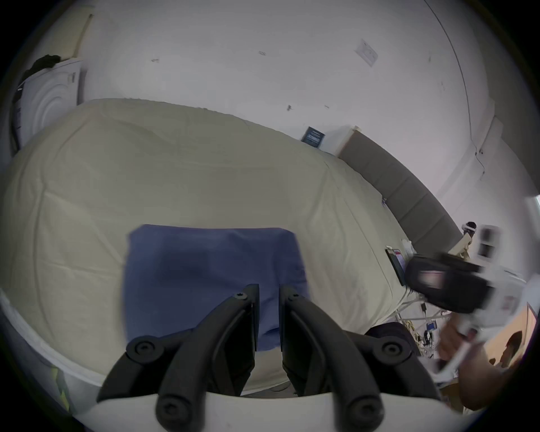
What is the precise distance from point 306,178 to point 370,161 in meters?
0.756

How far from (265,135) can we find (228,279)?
0.791 meters

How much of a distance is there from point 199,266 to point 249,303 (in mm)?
153

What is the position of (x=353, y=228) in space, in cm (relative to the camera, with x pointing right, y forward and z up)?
(28.7, 50.2, -4.0)

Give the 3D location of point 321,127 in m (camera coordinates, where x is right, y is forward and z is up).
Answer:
(0.421, 1.143, 0.735)

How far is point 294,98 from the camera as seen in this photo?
934mm

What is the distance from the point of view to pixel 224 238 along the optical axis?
0.256m

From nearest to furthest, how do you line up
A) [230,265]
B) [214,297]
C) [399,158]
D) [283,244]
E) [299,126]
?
[214,297] → [230,265] → [283,244] → [299,126] → [399,158]

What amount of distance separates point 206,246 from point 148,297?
0.114 meters

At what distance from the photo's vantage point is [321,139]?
4.029 feet

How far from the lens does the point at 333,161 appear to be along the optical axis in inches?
39.76

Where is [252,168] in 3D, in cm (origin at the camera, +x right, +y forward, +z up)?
(-5.2, 45.4, 14.0)

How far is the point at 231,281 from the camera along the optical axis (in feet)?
0.689

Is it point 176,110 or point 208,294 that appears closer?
point 208,294

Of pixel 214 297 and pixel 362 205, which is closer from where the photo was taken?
pixel 214 297

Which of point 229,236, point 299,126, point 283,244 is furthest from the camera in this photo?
point 299,126

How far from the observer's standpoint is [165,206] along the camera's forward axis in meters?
0.243

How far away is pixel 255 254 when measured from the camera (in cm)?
26.3

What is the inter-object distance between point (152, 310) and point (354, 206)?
0.727 metres

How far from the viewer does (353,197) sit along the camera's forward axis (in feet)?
2.262

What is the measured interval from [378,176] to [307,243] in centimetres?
92.8

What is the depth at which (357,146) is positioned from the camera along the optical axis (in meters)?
1.090

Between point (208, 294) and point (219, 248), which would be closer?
point (208, 294)
